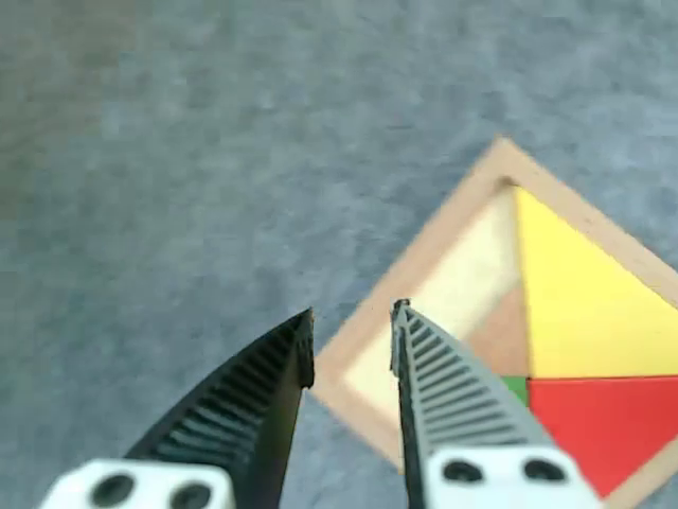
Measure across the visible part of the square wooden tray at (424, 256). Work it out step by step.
Actual size ≈ 12.3 cm
Edge pixels: (400, 256), (667, 479)
Apparent size = √((667 - 400)² + (479 - 256)²) = 348 px
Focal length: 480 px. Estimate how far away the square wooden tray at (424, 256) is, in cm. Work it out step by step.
Depth = focal length · actual size / apparent size = 480 · 12.3 / 348 = 17.0 cm
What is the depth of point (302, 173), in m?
0.186
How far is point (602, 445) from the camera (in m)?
0.171
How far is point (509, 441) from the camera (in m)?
0.080
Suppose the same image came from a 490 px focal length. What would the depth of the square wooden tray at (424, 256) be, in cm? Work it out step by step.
Depth = focal length · actual size / apparent size = 490 · 12.3 / 348 = 17.3 cm
